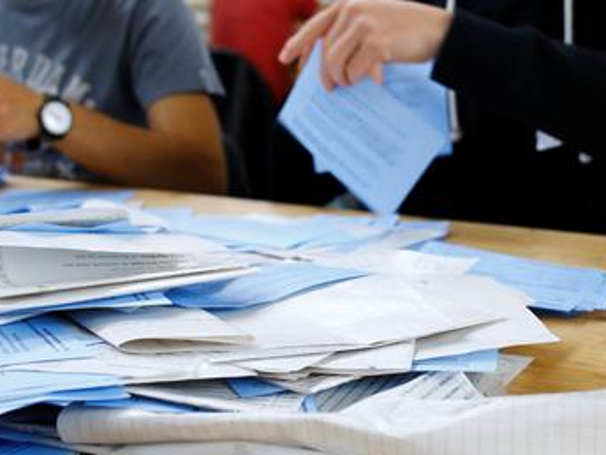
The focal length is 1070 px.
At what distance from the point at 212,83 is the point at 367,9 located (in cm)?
83

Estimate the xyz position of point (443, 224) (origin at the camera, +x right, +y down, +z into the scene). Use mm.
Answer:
(166, -3, 1259)

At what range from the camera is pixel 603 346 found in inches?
32.5

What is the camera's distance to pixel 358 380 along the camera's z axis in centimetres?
69

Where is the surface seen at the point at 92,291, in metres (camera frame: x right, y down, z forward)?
(-0.15, 0.04, 0.76)

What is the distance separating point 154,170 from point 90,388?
119 centimetres

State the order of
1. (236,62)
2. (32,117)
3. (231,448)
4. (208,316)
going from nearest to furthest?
(231,448)
(208,316)
(32,117)
(236,62)

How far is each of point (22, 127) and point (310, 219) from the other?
0.55 m

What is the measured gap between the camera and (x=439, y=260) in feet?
3.31

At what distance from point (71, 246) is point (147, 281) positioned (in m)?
0.08

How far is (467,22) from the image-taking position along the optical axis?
121cm

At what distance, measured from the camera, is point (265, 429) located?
0.57 metres

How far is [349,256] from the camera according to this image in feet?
3.46

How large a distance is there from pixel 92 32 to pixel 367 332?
1416 millimetres

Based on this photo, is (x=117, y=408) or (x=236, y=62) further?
(x=236, y=62)

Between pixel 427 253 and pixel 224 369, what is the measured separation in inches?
18.5

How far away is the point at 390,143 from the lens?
1.20m

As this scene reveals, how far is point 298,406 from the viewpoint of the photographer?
64cm

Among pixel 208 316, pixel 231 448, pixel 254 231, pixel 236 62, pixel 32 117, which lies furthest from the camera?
pixel 236 62

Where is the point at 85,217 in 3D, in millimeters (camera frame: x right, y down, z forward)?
(-201, -9, 1012)

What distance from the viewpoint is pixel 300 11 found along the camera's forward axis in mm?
4915

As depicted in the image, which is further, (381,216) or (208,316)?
(381,216)

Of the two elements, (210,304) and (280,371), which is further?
(210,304)
